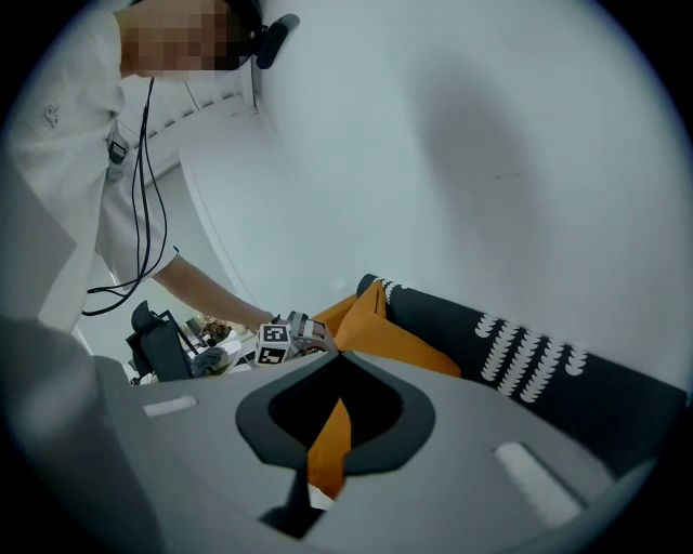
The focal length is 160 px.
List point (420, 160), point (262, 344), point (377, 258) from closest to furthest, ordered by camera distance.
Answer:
point (262, 344) → point (420, 160) → point (377, 258)

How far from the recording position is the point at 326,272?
1.761m

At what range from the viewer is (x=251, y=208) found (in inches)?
60.01

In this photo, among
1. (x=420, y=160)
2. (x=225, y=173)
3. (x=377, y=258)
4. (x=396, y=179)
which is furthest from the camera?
(x=225, y=173)

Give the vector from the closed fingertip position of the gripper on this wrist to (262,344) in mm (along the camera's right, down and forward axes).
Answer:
(-154, 85, 179)

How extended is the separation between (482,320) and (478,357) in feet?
0.375

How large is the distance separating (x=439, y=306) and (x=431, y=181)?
1.379ft

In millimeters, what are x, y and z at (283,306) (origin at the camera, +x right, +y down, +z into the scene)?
(-693, 367, 1751)

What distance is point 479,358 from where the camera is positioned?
0.376 metres

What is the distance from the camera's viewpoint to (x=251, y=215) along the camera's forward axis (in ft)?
5.047

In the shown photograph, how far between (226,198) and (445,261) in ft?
6.633

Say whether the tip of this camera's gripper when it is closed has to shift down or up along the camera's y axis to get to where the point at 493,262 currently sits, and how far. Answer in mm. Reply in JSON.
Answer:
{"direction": "up", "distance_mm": 82}

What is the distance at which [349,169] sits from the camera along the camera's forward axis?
2.269 feet

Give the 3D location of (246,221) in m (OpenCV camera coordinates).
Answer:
(-1.042, -0.557, 1.536)

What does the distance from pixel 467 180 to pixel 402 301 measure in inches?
21.50

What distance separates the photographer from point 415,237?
548 mm

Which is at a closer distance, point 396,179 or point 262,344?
point 262,344

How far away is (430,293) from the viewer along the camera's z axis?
1.954 feet

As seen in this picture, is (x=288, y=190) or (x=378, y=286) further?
(x=288, y=190)

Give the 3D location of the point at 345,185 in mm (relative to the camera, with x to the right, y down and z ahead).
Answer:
(4, -454, 782)

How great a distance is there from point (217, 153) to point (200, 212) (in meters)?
0.714

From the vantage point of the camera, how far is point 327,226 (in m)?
1.269

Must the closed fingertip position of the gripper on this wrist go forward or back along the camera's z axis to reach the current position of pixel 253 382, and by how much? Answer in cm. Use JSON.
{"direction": "back", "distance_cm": 4.3}

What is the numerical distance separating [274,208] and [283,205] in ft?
0.315

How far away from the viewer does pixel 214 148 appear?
4.278 ft

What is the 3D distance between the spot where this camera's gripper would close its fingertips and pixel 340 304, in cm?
102.4
